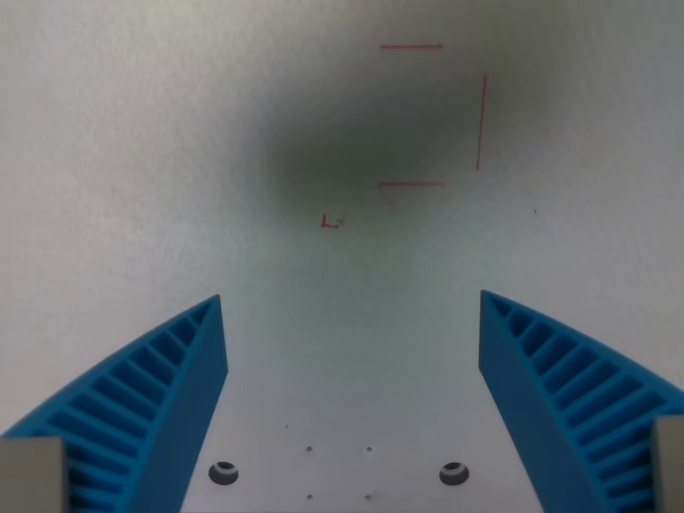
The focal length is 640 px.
<question>If I'm looking through this camera, how far away is the white table at pixel column 129, row 159, in metres?</question>
<answer>0.318 metres</answer>
<question>How far away does the tiny illegible red sign at pixel column 333, row 221 sit from the point where this was shot, in metres?</question>
<answer>0.333 metres</answer>
<question>How far is pixel column 40, row 352 from where the picture was taken, in metres?</question>
<answer>0.366 metres</answer>
